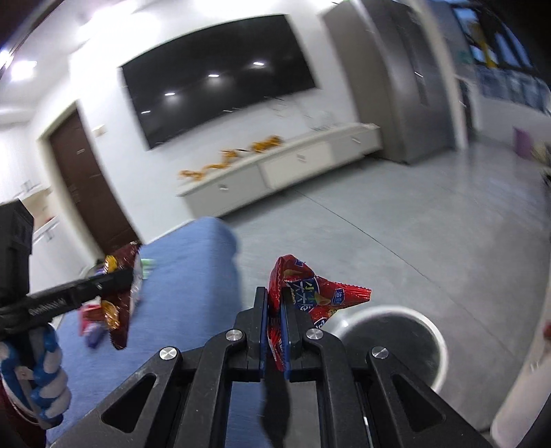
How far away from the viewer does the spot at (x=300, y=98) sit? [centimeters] I'd estimate 160.4 centimeters.
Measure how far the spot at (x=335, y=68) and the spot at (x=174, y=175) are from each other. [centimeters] 186.8 centimeters
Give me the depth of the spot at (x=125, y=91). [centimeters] Close to 109.0 centimeters.
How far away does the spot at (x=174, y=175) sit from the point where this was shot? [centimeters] Around 159.6 centimeters.
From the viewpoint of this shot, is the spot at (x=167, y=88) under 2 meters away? Yes.
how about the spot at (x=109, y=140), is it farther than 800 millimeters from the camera Yes.
